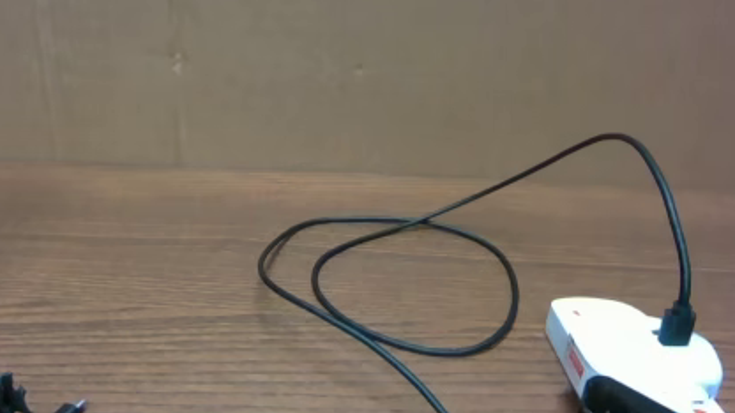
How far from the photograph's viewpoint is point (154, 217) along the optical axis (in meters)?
0.521

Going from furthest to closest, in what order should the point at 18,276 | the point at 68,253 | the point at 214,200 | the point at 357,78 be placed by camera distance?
the point at 357,78
the point at 214,200
the point at 68,253
the point at 18,276

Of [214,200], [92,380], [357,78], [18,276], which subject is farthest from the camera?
[357,78]

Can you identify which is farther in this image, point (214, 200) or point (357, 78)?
point (357, 78)

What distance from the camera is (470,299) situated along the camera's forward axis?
1.452 feet

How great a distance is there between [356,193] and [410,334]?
0.224 m

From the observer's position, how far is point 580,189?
2.081ft

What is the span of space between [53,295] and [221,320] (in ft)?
0.433

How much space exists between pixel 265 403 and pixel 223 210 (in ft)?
0.816

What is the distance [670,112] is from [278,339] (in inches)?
18.90

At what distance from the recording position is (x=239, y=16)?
566mm

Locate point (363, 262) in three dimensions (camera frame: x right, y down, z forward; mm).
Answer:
(-5, 46, 477)

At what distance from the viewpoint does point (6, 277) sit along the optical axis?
417 mm

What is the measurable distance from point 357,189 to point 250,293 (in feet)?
0.680

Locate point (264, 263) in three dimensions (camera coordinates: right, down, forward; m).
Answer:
(-0.085, 0.047, 0.464)

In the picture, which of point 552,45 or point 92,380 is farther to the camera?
point 552,45

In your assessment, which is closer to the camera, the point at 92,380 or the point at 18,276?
the point at 92,380

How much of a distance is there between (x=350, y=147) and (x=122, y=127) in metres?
0.254

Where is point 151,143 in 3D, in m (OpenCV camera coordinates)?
(-0.243, -0.070, 0.618)

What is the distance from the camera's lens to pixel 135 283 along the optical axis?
1.399 ft

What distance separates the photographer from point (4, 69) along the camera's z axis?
57.7 centimetres

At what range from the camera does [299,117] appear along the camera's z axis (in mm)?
612

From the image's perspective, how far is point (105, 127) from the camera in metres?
0.608
